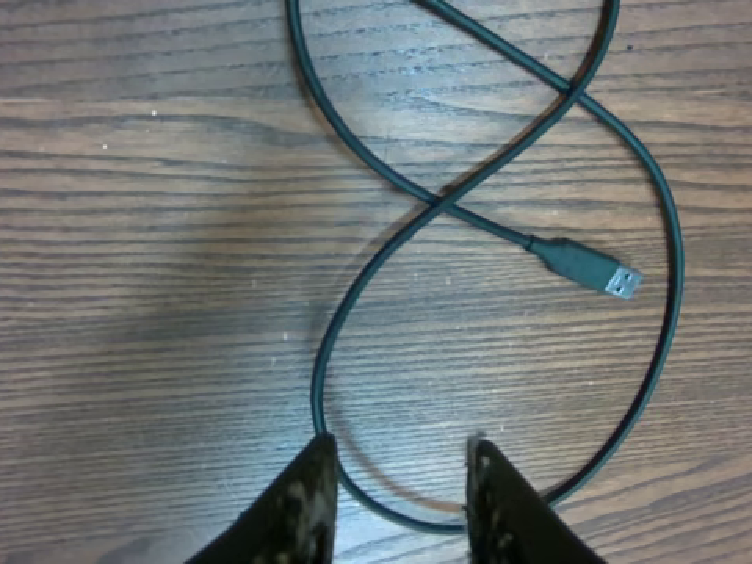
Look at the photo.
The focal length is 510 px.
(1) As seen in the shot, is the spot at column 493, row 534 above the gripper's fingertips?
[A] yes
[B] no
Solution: [B] no
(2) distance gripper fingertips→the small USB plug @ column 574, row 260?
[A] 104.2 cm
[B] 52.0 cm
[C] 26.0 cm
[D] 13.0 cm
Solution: [D] 13.0 cm
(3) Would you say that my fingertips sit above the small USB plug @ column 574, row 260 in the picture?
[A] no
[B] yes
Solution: [A] no
